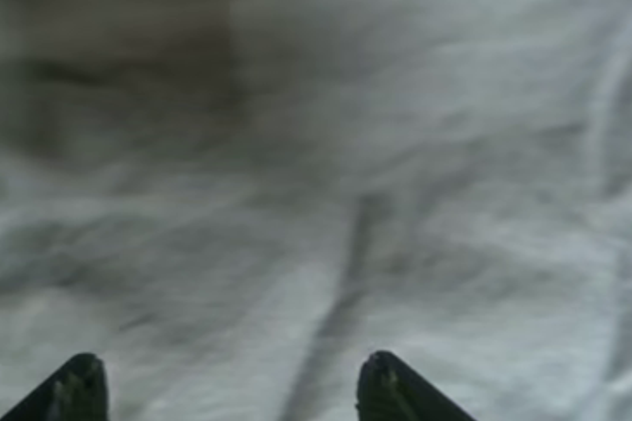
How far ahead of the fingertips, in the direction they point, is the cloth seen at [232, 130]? 7.3 cm.
